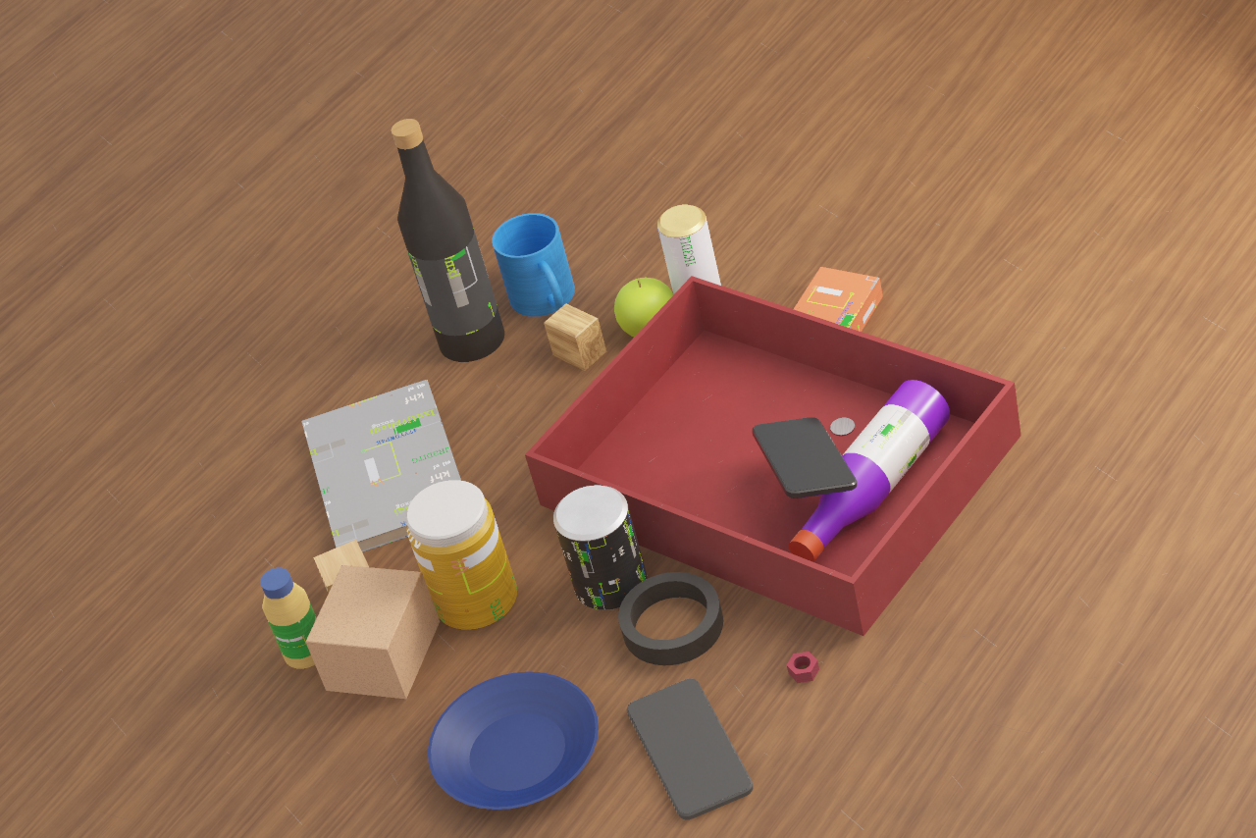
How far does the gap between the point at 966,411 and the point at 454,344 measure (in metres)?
0.583

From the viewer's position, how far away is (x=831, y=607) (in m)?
2.463

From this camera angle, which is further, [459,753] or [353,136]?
[353,136]

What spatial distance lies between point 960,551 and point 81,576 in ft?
3.055

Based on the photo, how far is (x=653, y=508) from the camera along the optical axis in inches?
100.07

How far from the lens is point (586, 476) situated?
258.4cm

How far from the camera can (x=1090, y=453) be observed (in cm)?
257.7

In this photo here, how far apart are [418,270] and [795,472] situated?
0.518 m

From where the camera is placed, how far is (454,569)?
2.499m

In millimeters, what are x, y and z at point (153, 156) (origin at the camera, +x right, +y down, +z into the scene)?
(-602, -333, 3265)

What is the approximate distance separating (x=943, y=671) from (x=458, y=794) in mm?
467

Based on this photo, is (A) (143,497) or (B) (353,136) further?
(B) (353,136)

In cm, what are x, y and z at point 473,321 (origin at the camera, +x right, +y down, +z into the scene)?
(-17.0, -10.7, 282.5)

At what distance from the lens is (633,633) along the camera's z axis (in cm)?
248.9

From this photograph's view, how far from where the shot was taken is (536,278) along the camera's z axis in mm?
2856

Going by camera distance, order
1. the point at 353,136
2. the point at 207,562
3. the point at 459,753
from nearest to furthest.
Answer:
the point at 459,753 → the point at 207,562 → the point at 353,136

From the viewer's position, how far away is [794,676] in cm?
243.3
